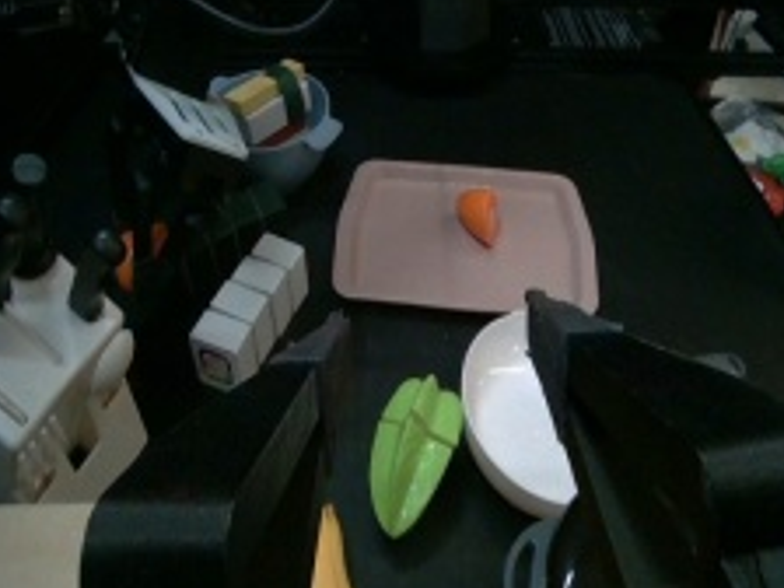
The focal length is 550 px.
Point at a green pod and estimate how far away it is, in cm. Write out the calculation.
Position in the image: (418, 449)
Edge pixels: (377, 438), (443, 471)
Size in the image = √((443 − 377)² + (471 − 438)²) = 74 px
Physical size ≈ 4.4 cm
Distance = focal length × physical size ÷ size in the image = 550 × 4.4 ÷ 74 = 32.7 cm
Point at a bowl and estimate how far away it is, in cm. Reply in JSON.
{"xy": [523, 386], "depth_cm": 41.1}
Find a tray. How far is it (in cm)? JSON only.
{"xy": [400, 246], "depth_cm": 52.0}
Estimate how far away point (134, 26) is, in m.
0.348
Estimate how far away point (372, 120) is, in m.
0.655
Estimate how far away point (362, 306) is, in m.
0.474
